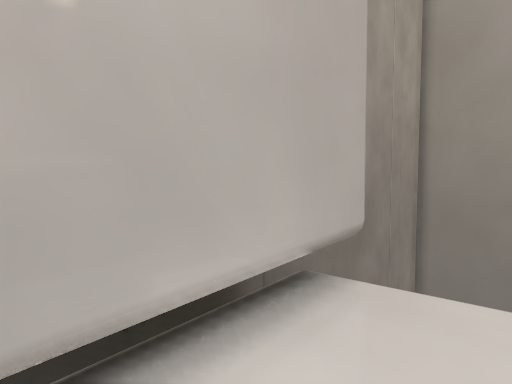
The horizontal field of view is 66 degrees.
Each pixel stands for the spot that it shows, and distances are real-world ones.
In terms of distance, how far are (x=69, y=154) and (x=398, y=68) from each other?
1.117 metres

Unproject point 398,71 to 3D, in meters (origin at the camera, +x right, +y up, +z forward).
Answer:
(0.407, 0.344, 1.129)

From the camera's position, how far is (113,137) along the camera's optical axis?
0.656 feet

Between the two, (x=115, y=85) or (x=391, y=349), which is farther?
(x=391, y=349)

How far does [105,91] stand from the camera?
195mm

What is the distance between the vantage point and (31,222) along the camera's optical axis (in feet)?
0.563

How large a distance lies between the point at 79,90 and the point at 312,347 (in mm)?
209

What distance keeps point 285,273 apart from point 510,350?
487 millimetres

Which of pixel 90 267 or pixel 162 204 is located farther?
pixel 162 204

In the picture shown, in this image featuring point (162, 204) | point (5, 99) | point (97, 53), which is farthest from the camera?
point (162, 204)

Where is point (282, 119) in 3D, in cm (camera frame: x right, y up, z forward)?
(2.1, 5.8, 31.4)

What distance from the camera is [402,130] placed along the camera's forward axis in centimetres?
118.2

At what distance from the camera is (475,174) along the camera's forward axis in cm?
121.7

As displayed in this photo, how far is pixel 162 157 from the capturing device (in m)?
0.224

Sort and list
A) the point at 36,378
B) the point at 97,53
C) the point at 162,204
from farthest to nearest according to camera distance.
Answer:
the point at 36,378 → the point at 162,204 → the point at 97,53

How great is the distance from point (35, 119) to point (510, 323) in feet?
1.109

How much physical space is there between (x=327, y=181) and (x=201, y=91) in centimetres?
17.6

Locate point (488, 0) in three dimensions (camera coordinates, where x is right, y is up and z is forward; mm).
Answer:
(679, 560, 1156)

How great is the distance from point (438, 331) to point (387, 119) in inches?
34.72

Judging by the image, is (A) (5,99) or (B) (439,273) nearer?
(A) (5,99)

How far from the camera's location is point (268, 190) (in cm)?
30.5

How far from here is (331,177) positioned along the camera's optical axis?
0.384 metres

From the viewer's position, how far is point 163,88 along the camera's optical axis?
0.222 meters
